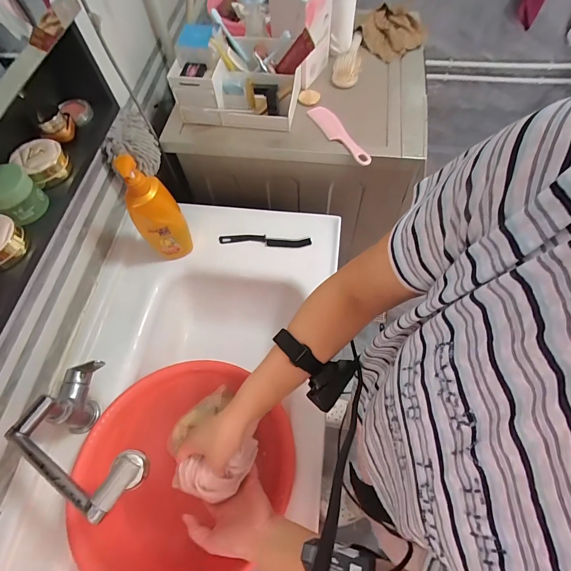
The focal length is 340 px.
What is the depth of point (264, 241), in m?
0.778
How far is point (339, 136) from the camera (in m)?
0.730
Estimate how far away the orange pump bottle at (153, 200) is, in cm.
66.8
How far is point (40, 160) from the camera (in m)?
0.477
